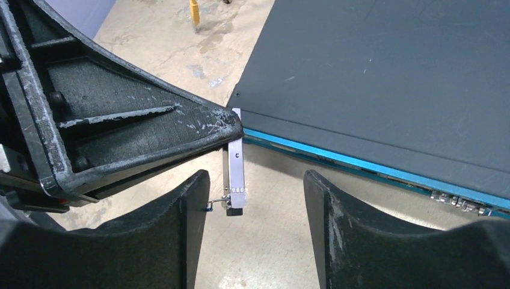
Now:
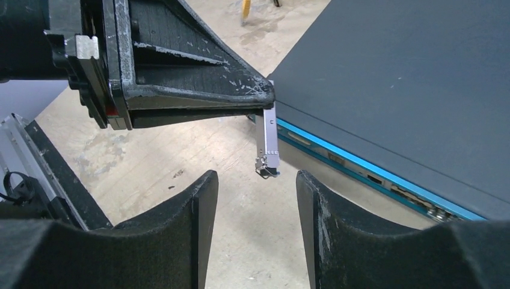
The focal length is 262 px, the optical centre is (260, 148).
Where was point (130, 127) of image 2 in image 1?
[95, 201]
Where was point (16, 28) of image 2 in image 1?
moved
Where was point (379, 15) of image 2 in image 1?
out of view
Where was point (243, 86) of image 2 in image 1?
[203, 126]
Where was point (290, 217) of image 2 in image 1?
[293, 227]
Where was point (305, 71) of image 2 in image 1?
[271, 73]
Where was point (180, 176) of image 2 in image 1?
hidden
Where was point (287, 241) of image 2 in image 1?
[297, 253]
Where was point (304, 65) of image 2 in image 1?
[268, 66]
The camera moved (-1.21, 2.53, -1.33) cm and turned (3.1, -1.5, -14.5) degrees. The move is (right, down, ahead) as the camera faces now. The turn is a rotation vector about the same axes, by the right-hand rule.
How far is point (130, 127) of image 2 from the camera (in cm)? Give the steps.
Same point in image 1: (95, 201)
Lens distortion: small
Corrected for the turn = (95, 201) rotated by (-3.1, 1.5, 14.5) degrees = (93, 173)
Shift in y = 173 - 127 = 46 px
Pixels from centre = 173 - 148 = 25 px
Depth = (focal length * move down - pixels from centre * move ahead) / shift = (262 * 2.53 - 25 * (-1.33)) / 46 = (662.86 - (-33.25)) / 46 = 696.11 / 46 = 15.1 cm
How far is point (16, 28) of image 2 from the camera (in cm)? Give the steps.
Same point in image 1: it moved, so can't triangulate
Estimated depth ≈ 10.5 cm
